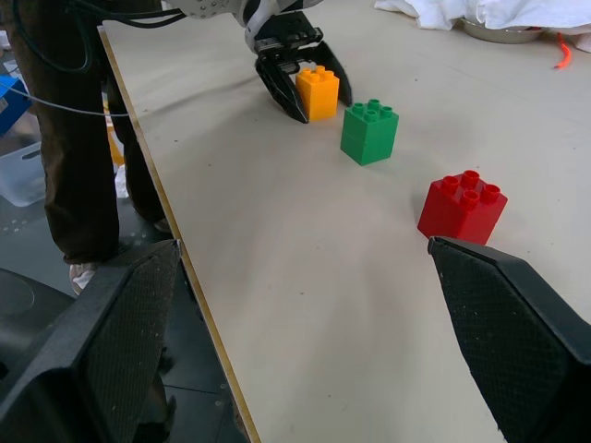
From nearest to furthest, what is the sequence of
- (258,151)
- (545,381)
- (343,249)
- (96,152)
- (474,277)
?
(545,381), (474,277), (343,249), (258,151), (96,152)

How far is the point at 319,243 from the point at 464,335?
0.145 m

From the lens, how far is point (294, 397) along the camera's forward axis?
6.24 inches

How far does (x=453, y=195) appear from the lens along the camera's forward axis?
0.209 metres

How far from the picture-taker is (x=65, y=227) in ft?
3.200

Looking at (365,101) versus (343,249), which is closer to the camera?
(343,249)

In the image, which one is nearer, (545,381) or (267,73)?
(545,381)

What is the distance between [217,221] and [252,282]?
0.195ft

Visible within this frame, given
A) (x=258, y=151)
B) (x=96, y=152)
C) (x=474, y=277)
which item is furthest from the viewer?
(x=96, y=152)

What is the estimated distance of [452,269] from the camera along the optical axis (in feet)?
0.300

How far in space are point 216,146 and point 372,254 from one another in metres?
0.171

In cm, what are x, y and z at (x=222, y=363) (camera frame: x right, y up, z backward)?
(-3.3, -6.8, -17.3)

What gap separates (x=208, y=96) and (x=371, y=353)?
0.322 meters

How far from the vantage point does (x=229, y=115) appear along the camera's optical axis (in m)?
0.360

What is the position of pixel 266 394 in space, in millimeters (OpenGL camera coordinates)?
(-11, -77, -160)

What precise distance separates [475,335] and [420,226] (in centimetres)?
16.2

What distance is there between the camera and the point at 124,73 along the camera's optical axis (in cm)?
44.8

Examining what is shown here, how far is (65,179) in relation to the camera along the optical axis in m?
0.899

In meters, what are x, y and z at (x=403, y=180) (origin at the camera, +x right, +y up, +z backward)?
(0.085, 0.029, -0.279)

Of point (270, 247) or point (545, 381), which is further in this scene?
point (270, 247)

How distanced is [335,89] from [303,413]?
281 mm

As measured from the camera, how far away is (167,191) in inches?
10.68

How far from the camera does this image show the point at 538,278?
7.1 cm
